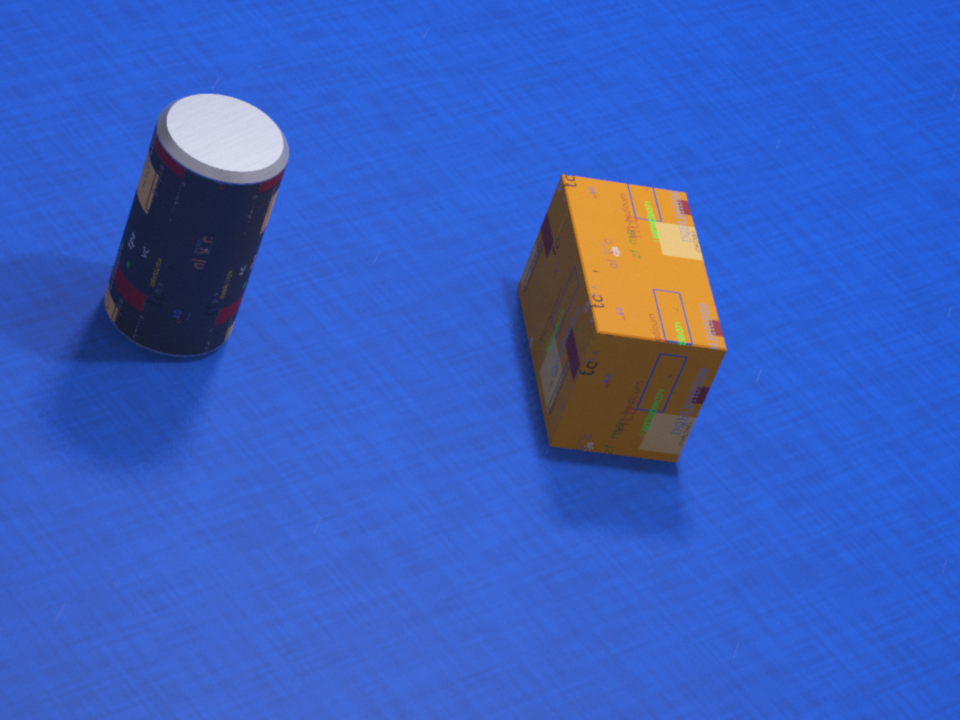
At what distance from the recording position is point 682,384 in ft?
6.072

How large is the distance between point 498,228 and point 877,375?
22.0 cm

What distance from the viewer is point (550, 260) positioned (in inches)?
75.09

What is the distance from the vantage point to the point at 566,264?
1.881 meters

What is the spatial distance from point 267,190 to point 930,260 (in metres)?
0.473

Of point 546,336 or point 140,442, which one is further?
point 546,336

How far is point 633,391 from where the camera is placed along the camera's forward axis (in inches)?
72.82

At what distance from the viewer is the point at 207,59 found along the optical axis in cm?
202.8

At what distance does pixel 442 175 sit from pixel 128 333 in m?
0.255

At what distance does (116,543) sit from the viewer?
172.7 centimetres

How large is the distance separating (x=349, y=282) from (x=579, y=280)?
13.4cm

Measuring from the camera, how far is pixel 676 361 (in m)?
1.839

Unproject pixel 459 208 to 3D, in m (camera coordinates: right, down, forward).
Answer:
(-0.011, -0.082, 1.994)

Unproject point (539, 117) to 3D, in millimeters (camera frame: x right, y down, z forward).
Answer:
(34, -137, 2078)

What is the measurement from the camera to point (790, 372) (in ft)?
6.470

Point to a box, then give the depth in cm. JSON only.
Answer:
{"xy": [620, 319], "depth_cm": 183.1}
